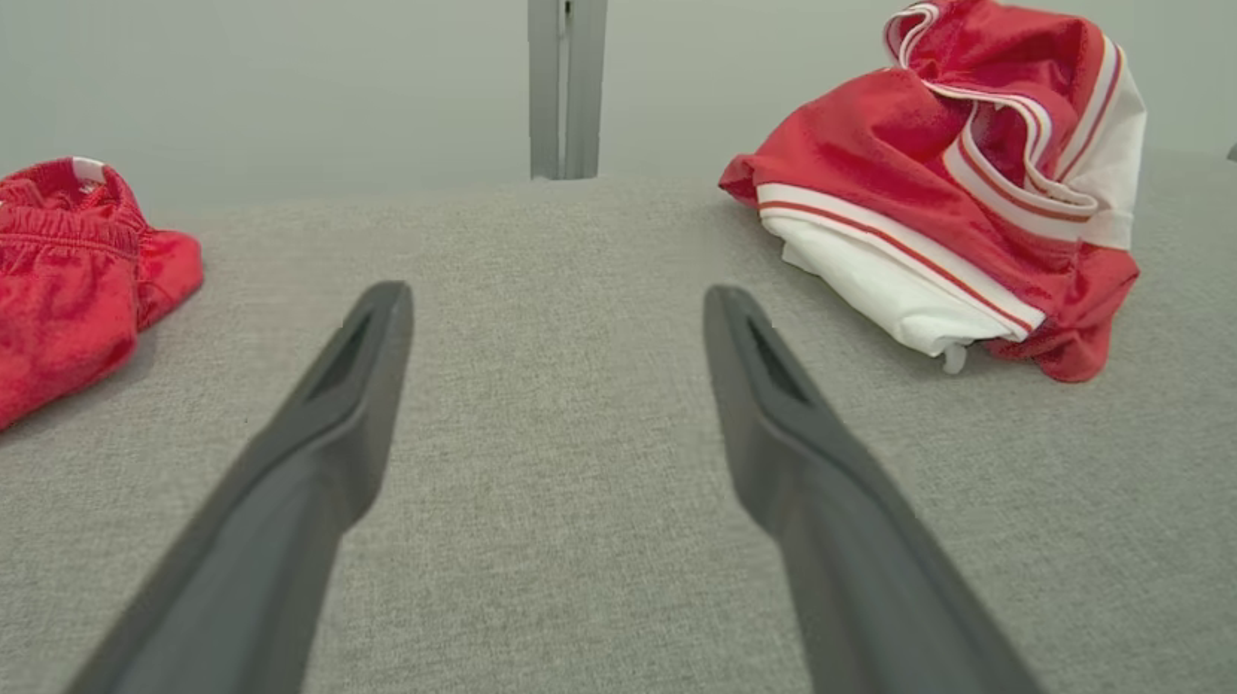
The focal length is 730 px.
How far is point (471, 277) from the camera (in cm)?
37.4
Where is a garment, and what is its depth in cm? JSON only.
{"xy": [941, 182], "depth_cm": 31.6}
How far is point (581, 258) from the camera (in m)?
0.390
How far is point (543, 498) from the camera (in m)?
0.251
